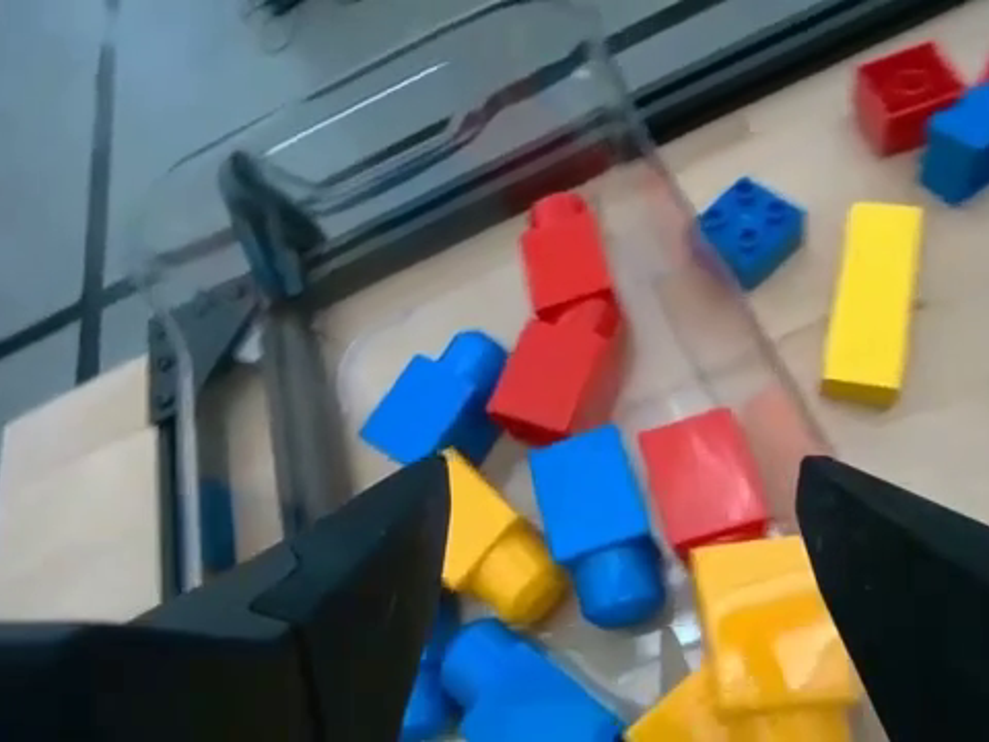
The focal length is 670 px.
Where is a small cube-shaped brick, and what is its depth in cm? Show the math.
Location: (586, 485)
Edge pixels: (570, 438), (628, 625)
Span in the image = sqrt((628 - 570)^2 + (625 - 438)^2) = 196 px
True span: about 6.1 cm
Distance from the camera = focal length * true span / span in the image = 670 * 6.1 / 196 = 20.9 cm
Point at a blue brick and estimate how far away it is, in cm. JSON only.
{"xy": [979, 132], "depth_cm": 23.2}
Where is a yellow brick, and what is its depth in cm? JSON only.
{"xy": [866, 353], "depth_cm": 22.8}
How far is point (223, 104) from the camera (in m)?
1.963
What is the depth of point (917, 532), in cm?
7.6
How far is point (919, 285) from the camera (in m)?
0.247
